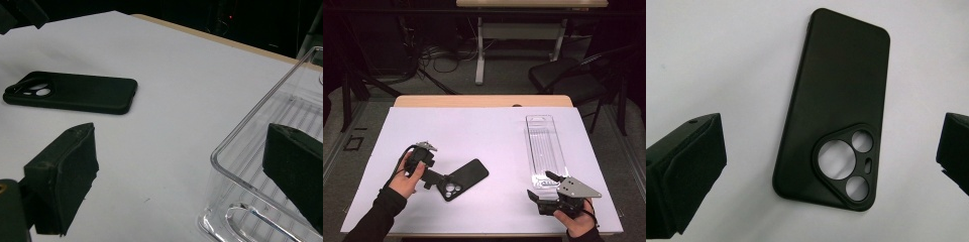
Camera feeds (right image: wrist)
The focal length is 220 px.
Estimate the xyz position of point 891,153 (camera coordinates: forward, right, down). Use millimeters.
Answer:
(186, 73, 28)

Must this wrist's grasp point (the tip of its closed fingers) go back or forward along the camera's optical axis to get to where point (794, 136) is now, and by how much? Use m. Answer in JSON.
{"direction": "forward", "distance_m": 0.051}

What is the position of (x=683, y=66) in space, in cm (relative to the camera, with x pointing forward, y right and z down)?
(16.9, -9.4, -4.2)

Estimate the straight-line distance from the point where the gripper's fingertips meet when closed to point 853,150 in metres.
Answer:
0.063

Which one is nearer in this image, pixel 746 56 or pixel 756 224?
pixel 756 224

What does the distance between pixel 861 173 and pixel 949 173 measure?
92 millimetres

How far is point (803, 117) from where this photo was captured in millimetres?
167

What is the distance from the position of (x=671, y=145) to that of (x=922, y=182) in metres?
0.190

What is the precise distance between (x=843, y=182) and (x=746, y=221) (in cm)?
7.2

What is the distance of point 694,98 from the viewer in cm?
16.5

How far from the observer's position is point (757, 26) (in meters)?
0.190

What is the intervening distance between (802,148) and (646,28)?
0.149 metres

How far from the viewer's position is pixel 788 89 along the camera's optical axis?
0.596 feet

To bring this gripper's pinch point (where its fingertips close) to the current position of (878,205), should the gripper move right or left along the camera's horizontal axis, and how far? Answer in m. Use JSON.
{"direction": "right", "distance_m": 0.042}

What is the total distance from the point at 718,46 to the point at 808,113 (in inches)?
3.58

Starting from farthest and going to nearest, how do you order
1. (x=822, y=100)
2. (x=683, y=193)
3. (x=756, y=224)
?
(x=822, y=100) > (x=756, y=224) > (x=683, y=193)

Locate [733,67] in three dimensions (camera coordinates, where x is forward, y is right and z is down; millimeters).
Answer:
(176, -59, -43)

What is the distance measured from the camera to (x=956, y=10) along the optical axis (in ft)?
0.814

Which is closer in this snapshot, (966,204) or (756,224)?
(756,224)

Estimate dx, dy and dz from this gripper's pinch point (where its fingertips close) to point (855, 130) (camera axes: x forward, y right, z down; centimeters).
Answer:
(5.9, 2.2, 0.5)

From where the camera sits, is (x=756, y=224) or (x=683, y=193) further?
(x=756, y=224)

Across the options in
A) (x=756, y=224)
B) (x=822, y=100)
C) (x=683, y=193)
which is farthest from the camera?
(x=822, y=100)

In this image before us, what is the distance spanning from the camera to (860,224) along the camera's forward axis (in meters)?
0.166

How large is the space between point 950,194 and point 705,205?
0.652ft

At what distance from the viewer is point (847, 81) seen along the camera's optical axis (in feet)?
0.598

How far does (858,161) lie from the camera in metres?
0.163

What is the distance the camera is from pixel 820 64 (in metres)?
0.181
